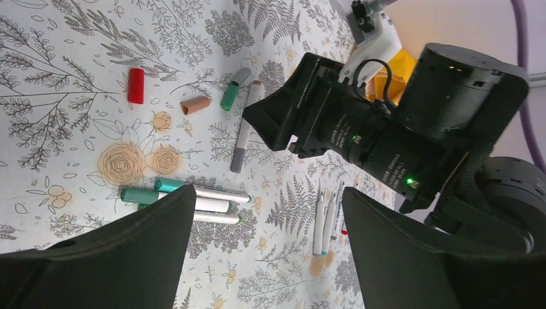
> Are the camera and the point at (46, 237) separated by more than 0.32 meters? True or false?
False
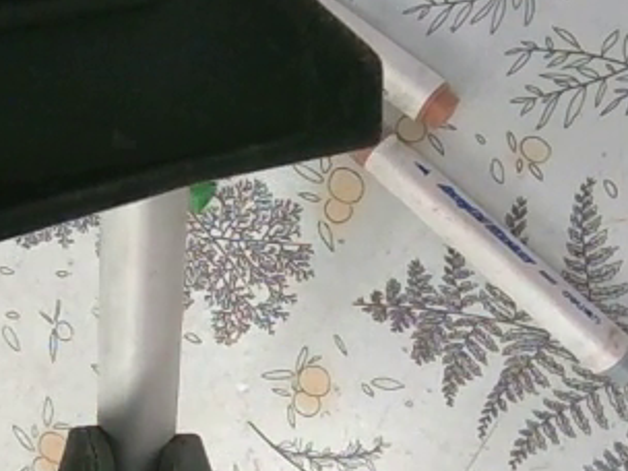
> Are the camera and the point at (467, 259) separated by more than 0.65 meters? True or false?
False
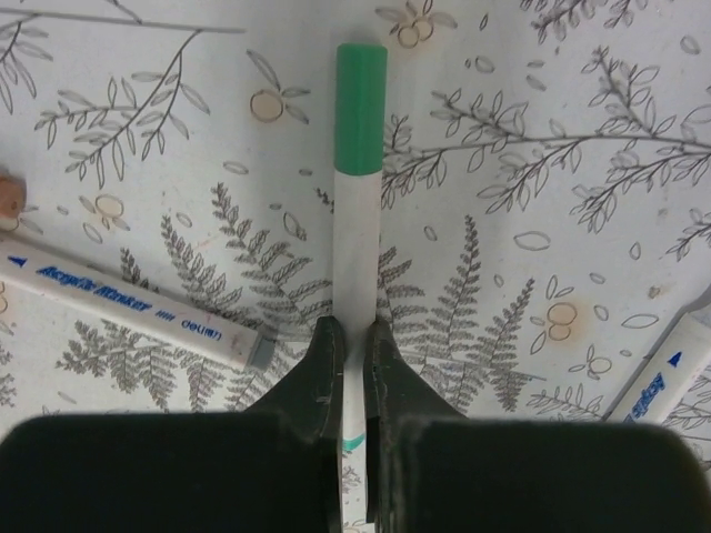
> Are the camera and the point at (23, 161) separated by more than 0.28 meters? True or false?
False
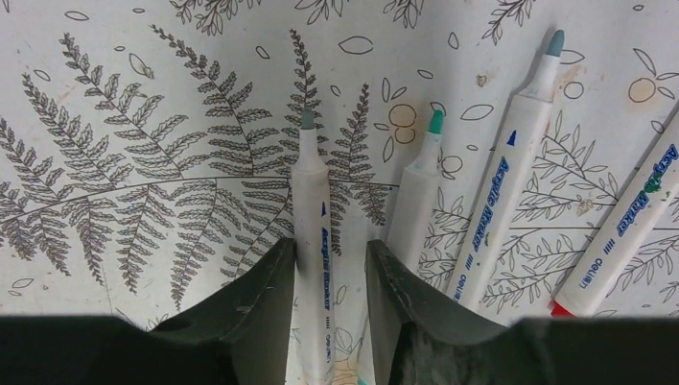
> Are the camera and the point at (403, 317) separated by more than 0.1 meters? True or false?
False
